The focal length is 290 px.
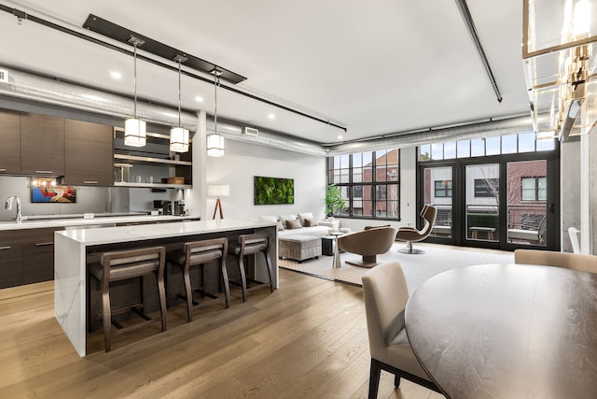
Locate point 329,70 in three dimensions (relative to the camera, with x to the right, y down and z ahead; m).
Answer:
(0.42, -1.73, 3.89)

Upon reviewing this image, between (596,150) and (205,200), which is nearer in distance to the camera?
(596,150)

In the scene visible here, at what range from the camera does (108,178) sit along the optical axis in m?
4.75

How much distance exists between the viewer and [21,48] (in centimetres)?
321

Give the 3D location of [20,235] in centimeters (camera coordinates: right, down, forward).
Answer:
(-374, 49, 390)

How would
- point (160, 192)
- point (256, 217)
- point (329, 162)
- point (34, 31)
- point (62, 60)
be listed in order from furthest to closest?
point (329, 162), point (256, 217), point (160, 192), point (62, 60), point (34, 31)

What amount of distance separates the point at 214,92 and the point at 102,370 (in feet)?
12.5

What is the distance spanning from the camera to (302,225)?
7949 millimetres

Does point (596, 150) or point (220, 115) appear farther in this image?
point (220, 115)

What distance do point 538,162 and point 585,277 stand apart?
6085 mm

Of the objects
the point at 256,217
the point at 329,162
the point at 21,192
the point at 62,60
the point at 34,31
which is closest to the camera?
the point at 34,31

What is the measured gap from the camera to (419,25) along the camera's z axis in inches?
115

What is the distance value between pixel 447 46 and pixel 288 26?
182 centimetres

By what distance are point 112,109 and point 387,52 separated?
3.99m

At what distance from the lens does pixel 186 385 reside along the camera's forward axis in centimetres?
195

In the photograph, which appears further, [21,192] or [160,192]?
[160,192]

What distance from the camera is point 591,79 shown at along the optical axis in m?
1.73

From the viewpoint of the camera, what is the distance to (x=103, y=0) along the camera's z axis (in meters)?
2.50

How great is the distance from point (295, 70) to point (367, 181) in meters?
5.78

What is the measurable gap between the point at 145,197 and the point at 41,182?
1.51 meters

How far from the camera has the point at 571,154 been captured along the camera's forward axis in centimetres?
544

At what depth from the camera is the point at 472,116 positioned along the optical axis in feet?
19.6

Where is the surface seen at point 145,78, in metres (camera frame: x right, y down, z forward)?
(-2.12, -1.67, 4.02)
